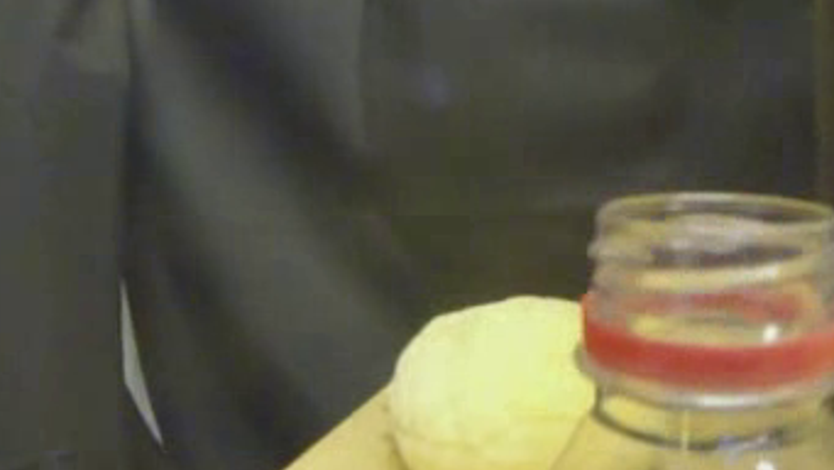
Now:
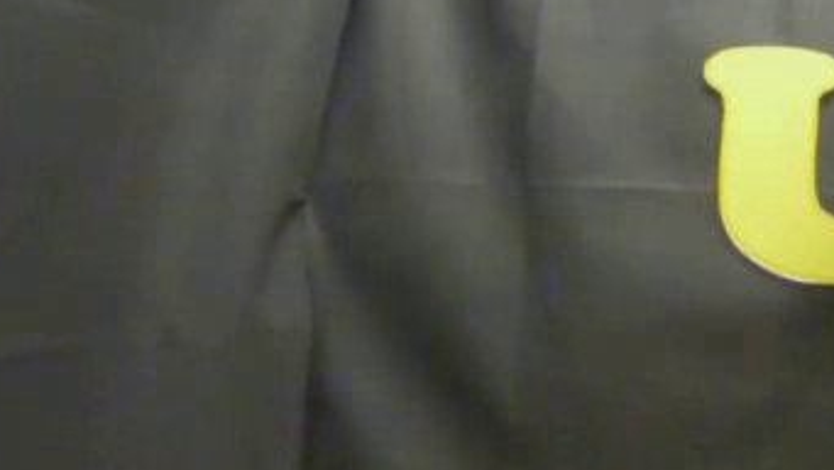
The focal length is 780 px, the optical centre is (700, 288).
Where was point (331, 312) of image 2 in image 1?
[156, 65]
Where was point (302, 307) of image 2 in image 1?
[125, 65]
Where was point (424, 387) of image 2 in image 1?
[256, 133]
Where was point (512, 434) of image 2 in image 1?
[357, 173]
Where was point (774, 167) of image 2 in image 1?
out of view
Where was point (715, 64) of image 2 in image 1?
out of view
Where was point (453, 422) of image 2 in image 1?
[290, 169]
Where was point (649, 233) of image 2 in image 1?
out of view
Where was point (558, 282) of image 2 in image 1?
out of view
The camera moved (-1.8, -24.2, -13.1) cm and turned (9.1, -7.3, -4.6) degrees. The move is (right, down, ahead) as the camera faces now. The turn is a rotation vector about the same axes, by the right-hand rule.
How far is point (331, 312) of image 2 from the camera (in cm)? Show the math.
Same point in image 1: (156, 65)
Lens distortion: too large to triangulate
Depth by eye ≈ 92.0 cm
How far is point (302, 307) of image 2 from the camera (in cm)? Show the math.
Same point in image 1: (125, 65)
Lens distortion: too large to triangulate
Depth by eye ≈ 91.0 cm
